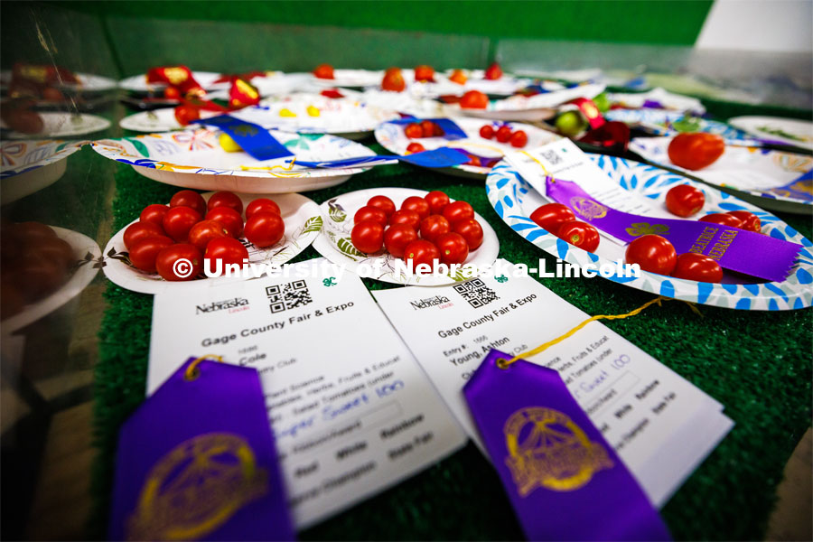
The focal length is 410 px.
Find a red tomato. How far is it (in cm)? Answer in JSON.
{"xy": [696, 150], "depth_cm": 45.1}
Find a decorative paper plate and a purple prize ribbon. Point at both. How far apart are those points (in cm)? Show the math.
Decorative paper plate: pixel (233, 169), depth ≈ 31.0 cm
Purple prize ribbon: pixel (685, 235), depth ≈ 30.5 cm
Gap in the image plane ≈ 34.5 cm
Depth gap = 31.0 - 30.5 = 0.5 cm
Total distance = √(gap in the image plane² + depth gap²) = √(34.5² + 0.5²) = 34.5 cm
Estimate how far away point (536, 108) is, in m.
0.564
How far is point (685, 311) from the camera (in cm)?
26.1
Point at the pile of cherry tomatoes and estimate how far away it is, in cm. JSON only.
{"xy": [200, 233], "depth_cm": 25.8}
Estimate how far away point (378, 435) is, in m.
0.179
